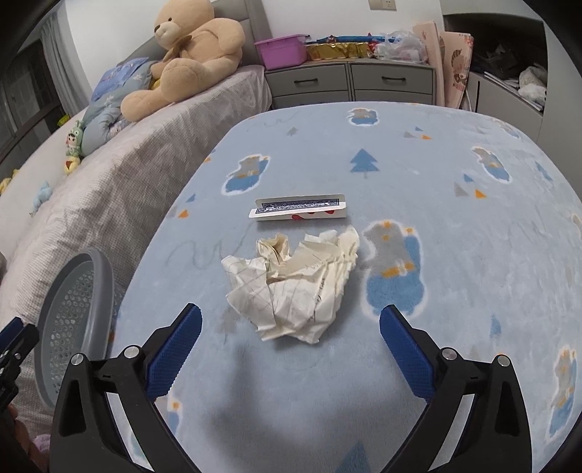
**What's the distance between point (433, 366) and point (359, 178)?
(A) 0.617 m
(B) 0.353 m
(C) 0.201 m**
(C) 0.201 m

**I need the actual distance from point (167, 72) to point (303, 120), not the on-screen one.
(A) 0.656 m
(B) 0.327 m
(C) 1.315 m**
(A) 0.656 m

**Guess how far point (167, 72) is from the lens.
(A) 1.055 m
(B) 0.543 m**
(B) 0.543 m

